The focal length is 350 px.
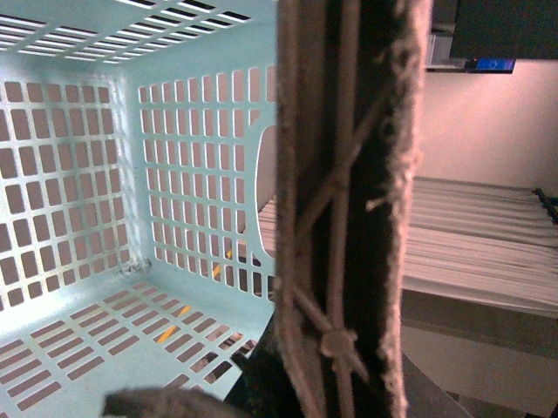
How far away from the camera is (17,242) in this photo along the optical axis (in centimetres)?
27.5

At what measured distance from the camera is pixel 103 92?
0.31 metres

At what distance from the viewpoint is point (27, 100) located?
0.26 meters

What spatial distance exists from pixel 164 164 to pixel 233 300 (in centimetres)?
14.1

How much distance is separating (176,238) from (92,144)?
0.11m

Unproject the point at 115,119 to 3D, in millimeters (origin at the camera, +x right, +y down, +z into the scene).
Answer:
(-152, -88, 322)

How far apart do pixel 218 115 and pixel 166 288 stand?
182 millimetres

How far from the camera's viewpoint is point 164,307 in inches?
12.99

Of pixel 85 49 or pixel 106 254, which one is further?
pixel 106 254

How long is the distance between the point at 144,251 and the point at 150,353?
0.12m

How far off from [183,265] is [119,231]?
0.243 feet

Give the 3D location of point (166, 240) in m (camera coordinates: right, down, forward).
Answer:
(-0.112, 0.027, 0.348)

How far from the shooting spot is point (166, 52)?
272 millimetres

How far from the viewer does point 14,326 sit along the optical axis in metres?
0.28

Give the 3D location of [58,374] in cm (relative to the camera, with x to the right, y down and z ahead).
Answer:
(-16.0, 11.8, 25.2)

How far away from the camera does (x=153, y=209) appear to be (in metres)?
0.35

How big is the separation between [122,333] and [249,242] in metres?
0.13

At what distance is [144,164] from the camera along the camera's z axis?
339mm

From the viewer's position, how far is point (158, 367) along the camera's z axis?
26.2 centimetres
